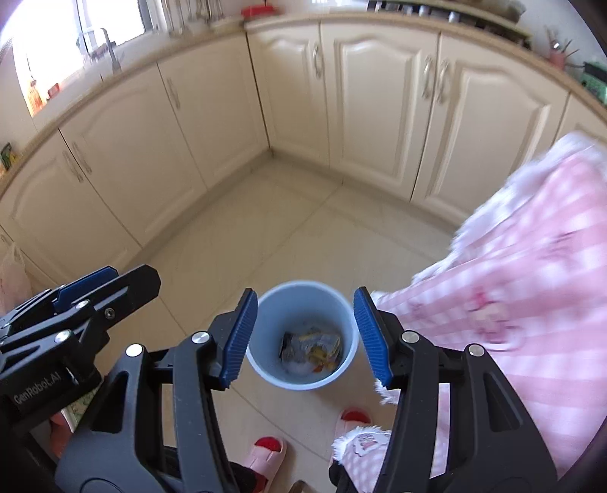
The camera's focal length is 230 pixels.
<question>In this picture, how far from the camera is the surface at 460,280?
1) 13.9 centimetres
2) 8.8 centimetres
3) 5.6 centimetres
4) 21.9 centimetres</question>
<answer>1</answer>
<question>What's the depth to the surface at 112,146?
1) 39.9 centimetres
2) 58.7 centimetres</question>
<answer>2</answer>
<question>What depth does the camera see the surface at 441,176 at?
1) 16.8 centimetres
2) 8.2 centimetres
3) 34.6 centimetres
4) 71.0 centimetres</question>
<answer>4</answer>
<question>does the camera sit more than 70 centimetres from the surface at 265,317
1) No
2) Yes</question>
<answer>1</answer>
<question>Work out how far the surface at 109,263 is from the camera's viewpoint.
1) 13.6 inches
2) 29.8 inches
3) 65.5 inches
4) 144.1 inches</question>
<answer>2</answer>
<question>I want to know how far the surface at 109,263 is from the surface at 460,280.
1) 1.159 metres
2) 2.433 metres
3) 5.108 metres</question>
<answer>1</answer>
